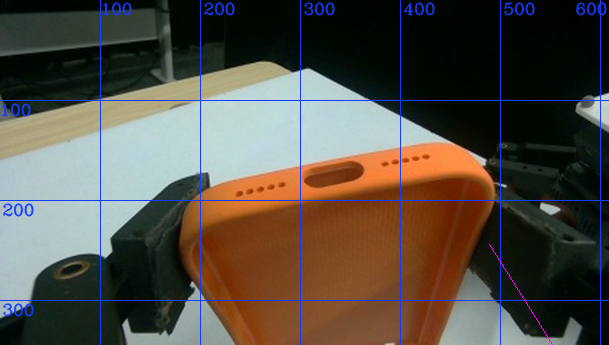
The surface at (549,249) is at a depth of 63mm.
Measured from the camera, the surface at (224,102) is 420mm away.
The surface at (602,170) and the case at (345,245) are 226mm apart.
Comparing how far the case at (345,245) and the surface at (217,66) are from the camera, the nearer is the case at (345,245).
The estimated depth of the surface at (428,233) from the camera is 85mm.
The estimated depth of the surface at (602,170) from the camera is 207mm.
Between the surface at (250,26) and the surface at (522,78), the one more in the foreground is the surface at (522,78).
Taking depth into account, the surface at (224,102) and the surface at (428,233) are 380mm apart.
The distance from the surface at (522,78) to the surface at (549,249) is 910mm.
